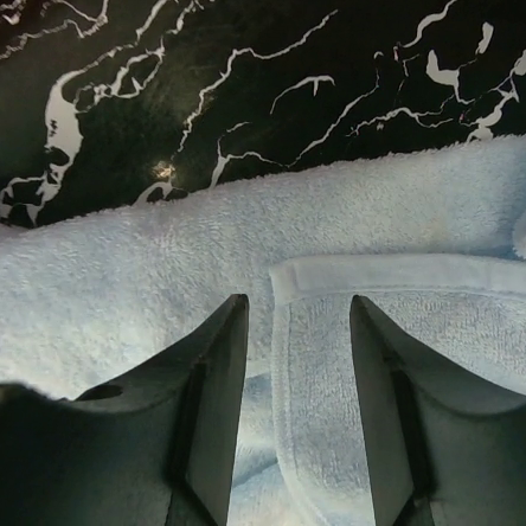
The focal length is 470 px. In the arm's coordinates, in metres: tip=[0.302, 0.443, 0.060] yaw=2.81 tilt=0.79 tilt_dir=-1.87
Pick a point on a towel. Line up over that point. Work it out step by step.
Towel: pixel (441, 301)
Going straight down, the gripper lands at: (300, 294)
Offset right in the picture: about 0.053 m
Offset up in the picture: about -0.004 m
Picture right, in the arm's axes = (cos(yaw), sin(yaw)) = (cos(2.81), sin(2.81)) = (-0.946, 0.326)
Picture up, in the arm's axes = (-sin(yaw), cos(yaw)) = (-0.326, -0.946)
Move = offset right * picture right + offset up * picture up = 0.053 * (-0.946, 0.326) + (-0.004) * (-0.326, -0.946) = (-0.049, 0.021) m
New position = tip + move = (0.302, 0.443) + (-0.049, 0.021) = (0.253, 0.464) m
Distance to move = sqrt((-0.049)^2 + 0.021^2) = 0.053 m
Already lined up (within 0.02 m)? 0.053 >= 0.02, so no
